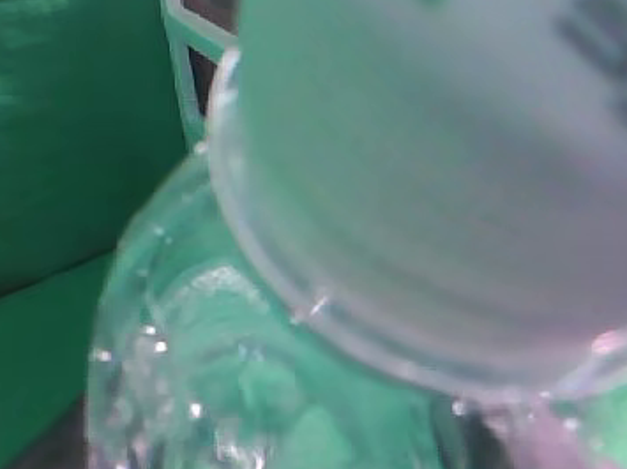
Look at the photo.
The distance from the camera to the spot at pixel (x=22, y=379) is 60.9 cm.
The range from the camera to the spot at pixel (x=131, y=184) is 71.9 cm.
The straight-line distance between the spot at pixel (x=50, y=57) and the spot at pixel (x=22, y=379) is 23.4 cm.
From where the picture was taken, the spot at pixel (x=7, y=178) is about 65.8 cm away.
